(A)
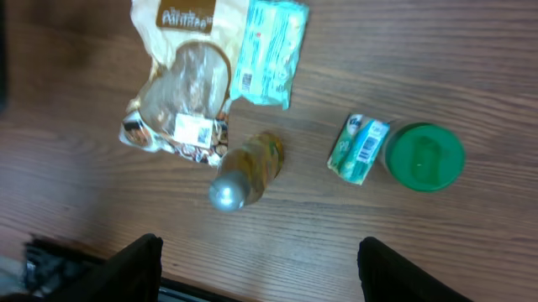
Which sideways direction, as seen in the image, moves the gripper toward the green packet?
Right.
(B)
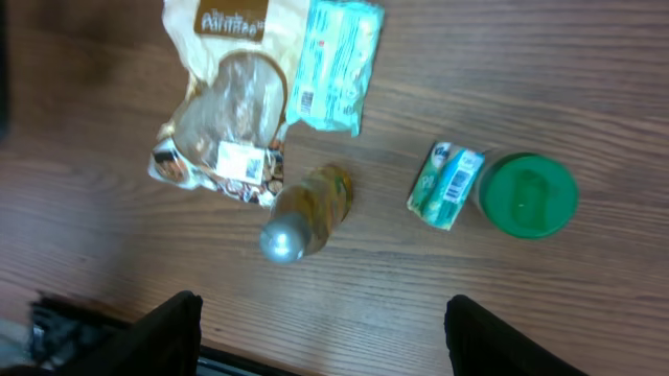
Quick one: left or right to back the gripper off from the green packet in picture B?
Left.
